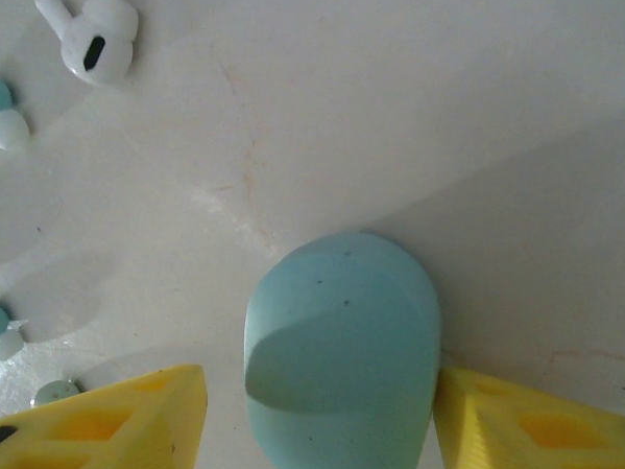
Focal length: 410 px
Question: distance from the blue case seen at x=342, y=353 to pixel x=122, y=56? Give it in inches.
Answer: 3.6 in

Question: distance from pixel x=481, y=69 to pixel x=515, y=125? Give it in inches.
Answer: 0.5 in

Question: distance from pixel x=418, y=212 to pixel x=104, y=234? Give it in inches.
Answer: 3.8 in

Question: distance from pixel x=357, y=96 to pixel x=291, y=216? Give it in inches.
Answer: 1.3 in

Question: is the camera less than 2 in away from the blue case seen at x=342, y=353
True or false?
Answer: False

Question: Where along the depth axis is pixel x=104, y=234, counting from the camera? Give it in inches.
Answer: 5.1 in

